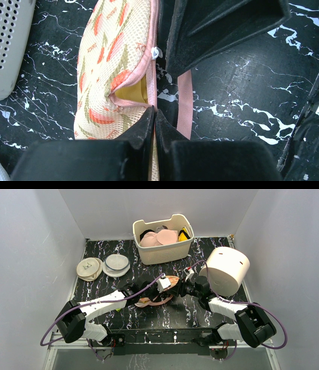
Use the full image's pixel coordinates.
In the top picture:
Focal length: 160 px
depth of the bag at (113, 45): 14.9 centimeters
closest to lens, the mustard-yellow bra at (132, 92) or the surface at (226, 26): The surface at (226, 26)
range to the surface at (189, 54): 11.4 centimeters
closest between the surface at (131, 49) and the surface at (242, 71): The surface at (131, 49)
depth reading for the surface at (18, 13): 26.4 centimeters
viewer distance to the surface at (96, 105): 14.6 centimeters
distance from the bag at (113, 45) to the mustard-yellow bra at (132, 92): 4.7 centimeters
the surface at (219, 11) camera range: 9.3 centimeters
